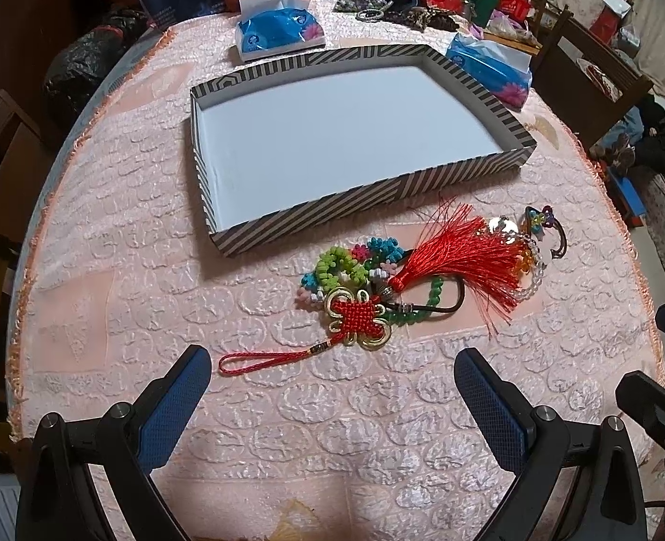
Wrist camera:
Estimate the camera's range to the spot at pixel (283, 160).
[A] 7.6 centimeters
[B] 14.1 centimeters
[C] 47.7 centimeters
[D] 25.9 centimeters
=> D
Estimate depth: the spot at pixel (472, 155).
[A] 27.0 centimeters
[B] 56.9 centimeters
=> A
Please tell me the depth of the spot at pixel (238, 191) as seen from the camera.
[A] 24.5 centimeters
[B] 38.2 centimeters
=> A
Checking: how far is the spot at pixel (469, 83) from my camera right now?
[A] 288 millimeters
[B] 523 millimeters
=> A
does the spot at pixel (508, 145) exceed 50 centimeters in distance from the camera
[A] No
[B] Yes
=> A
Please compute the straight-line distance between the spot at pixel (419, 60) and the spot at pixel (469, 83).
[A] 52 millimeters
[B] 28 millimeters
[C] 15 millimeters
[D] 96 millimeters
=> D
